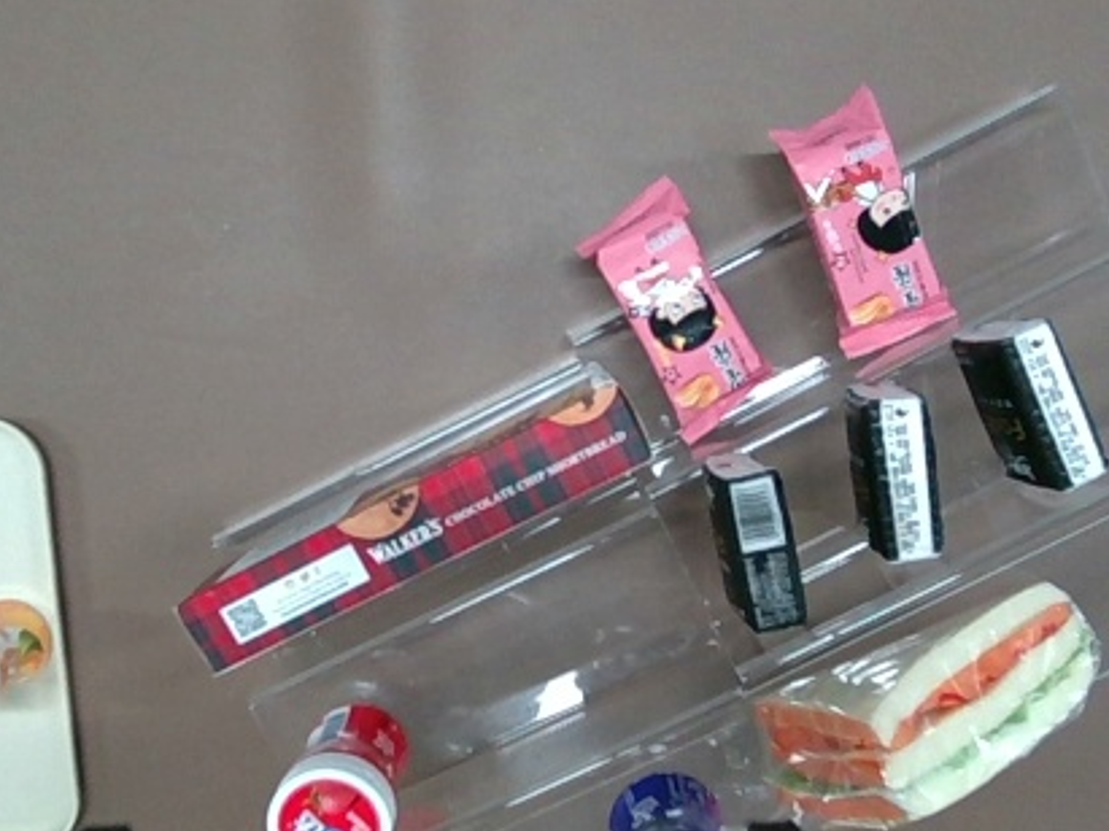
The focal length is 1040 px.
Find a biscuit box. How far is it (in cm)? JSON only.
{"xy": [411, 527], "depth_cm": 49.3}
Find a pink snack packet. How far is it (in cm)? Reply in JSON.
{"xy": [886, 284], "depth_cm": 51.6}
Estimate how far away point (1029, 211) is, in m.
0.574
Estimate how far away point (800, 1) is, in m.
0.564
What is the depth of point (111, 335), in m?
0.596
